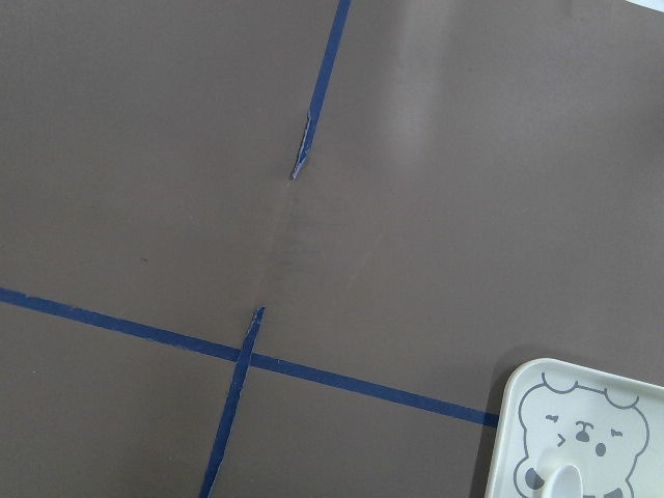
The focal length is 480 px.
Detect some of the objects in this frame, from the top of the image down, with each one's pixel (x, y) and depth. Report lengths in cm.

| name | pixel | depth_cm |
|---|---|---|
| blue tape | [139, 330] | 36.3 |
| blue tape | [244, 360] | 36.8 |
| blue tape | [455, 411] | 37.9 |
| white tray | [554, 414] | 38.5 |

